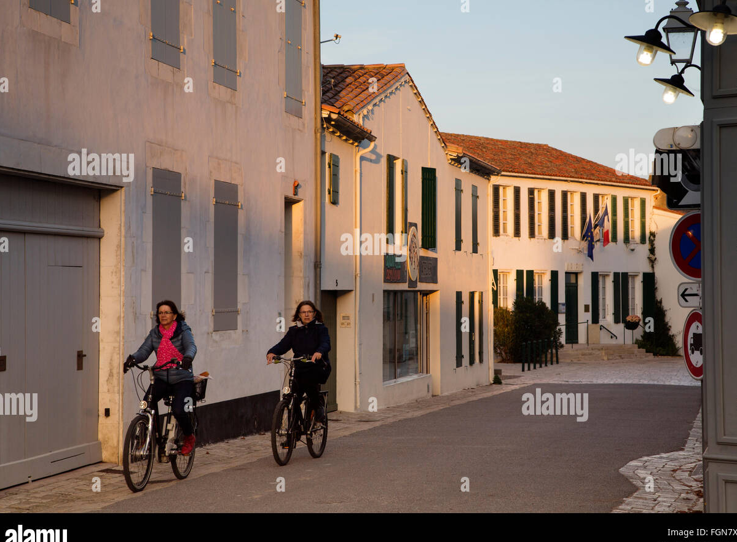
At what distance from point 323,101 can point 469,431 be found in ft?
23.3

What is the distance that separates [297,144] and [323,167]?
1.26m

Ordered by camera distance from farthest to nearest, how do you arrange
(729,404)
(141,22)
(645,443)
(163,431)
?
1. (645,443)
2. (141,22)
3. (163,431)
4. (729,404)

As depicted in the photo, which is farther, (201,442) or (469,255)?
(469,255)

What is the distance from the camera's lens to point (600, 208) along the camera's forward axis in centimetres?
4099

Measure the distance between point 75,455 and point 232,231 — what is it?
13.8ft

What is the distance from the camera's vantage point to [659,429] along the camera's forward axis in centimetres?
1460

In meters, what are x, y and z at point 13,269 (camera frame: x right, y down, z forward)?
(-3.30, -0.01, 8.88)

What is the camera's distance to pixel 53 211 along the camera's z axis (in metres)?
9.49

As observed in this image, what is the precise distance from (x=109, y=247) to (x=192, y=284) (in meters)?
1.73

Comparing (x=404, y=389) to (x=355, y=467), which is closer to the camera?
(x=355, y=467)

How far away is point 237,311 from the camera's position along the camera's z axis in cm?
1308

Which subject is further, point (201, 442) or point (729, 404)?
point (201, 442)

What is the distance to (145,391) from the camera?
9422 mm

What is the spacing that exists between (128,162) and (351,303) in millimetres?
7862

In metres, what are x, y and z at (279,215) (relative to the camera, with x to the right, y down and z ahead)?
(-1.35, -0.84, 14.43)

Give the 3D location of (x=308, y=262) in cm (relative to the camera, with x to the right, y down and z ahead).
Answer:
(-98, -15, 1562)

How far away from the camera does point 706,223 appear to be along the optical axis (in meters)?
5.88

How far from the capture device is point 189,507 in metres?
7.78

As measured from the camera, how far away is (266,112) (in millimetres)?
14102

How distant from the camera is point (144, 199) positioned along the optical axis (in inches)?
426

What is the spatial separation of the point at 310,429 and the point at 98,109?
4130 mm

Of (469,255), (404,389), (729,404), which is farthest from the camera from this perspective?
(469,255)
